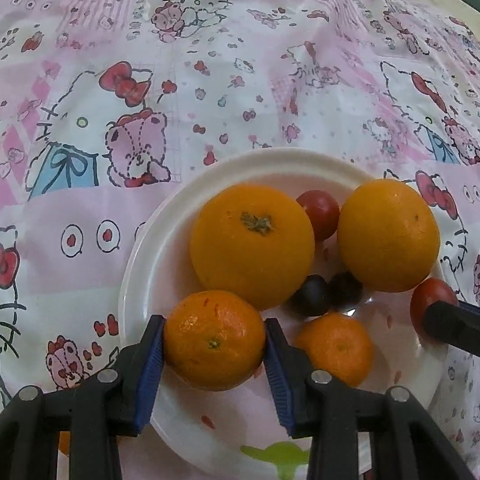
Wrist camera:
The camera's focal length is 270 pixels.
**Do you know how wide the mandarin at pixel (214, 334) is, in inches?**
1.6

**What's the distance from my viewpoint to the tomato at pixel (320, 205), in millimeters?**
145

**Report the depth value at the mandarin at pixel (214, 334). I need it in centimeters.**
9.8

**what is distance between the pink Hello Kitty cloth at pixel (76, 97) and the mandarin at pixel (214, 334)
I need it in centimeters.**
20.4

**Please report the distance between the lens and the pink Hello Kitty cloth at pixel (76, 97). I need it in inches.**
6.8

